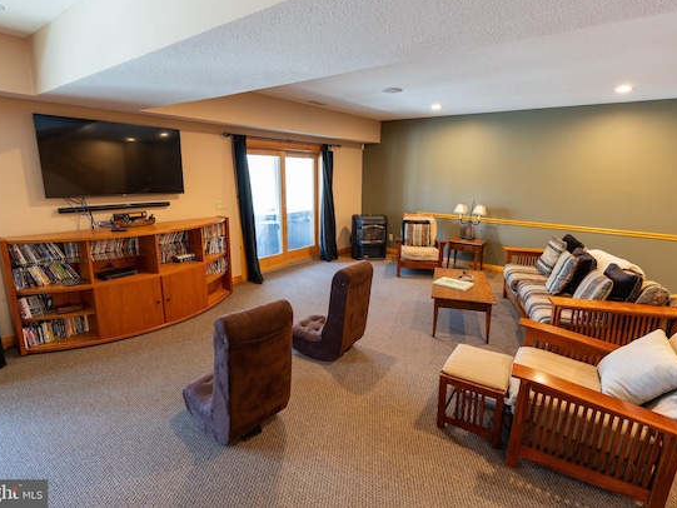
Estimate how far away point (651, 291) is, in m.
2.693
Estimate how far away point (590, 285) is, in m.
2.861
